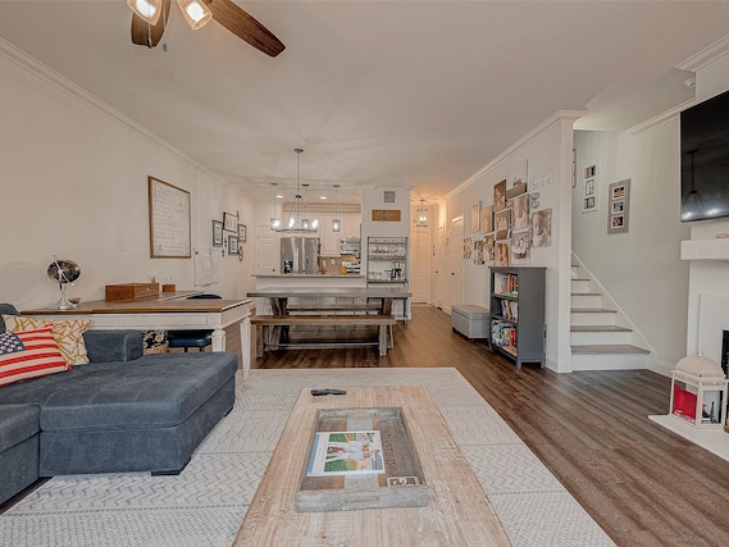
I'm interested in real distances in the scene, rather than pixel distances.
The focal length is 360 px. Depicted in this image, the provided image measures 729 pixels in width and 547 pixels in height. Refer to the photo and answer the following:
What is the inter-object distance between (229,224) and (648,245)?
6832 millimetres

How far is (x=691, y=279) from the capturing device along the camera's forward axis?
2818mm

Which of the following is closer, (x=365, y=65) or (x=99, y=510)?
(x=99, y=510)

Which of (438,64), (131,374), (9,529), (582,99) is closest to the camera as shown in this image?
(9,529)

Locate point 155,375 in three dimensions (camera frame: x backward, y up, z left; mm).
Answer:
(-2304, -632, 1281)

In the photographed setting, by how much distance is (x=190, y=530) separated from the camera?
1.62m

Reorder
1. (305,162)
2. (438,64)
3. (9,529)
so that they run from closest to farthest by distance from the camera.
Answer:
(9,529)
(438,64)
(305,162)

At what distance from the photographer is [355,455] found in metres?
1.43

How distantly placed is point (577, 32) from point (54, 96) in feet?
13.5

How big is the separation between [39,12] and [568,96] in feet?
13.4

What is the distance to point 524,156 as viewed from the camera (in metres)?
4.66

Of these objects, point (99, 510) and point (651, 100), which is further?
point (651, 100)

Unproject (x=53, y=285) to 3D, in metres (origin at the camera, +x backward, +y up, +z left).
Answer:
(-3.19, -0.10, 2.61)

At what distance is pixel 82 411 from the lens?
1.94 metres

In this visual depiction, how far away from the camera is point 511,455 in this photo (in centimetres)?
218

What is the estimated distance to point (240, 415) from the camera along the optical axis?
284 cm

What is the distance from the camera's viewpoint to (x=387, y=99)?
3451 millimetres

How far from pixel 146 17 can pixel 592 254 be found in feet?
17.4

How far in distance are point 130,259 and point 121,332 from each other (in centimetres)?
176

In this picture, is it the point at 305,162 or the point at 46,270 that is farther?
the point at 305,162

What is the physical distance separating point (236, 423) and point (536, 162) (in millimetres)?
4240

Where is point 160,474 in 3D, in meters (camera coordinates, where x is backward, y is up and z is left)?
(-2.06, -1.11, 1.12)

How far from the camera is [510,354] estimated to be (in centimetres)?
426
